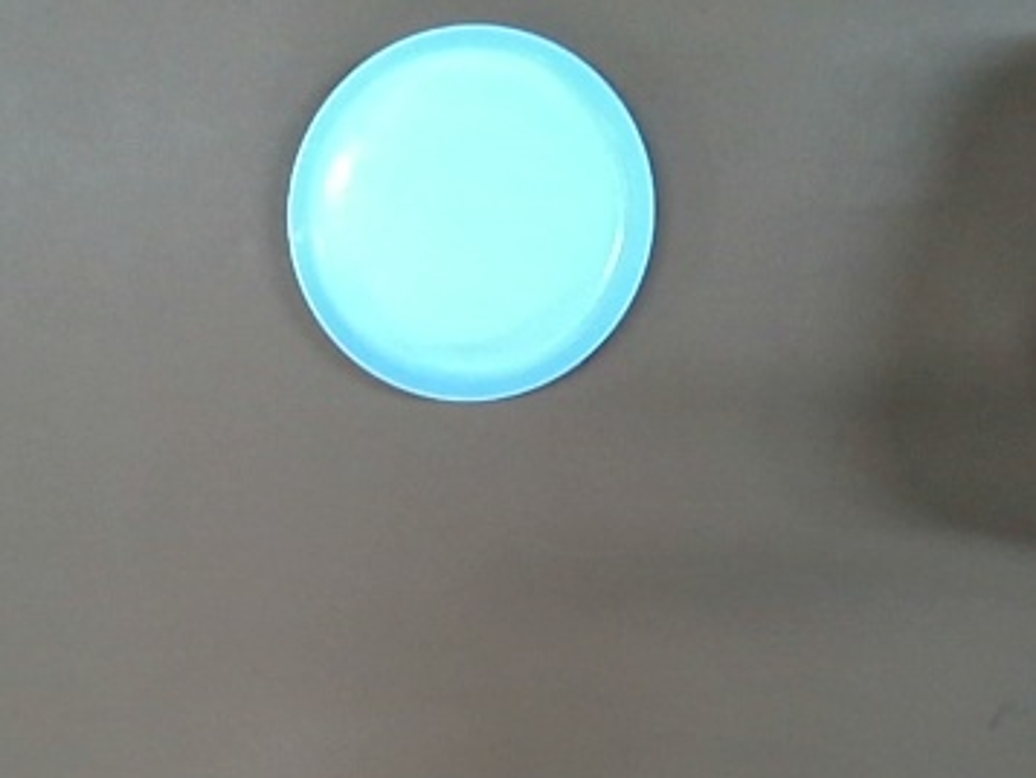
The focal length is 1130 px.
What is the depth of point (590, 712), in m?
0.651
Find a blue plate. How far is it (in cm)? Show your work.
Pixel: (471, 193)
Opposite edges: (471, 27), (471, 399)
Size in the image = 399 - 27 = 372 px
Physical size ≈ 18.4 cm
Distance from the camera = focal length × physical size / size in the image = 1130 × 18.4 / 372 = 55.9 cm
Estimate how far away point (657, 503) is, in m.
0.619
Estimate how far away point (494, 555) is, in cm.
63.1
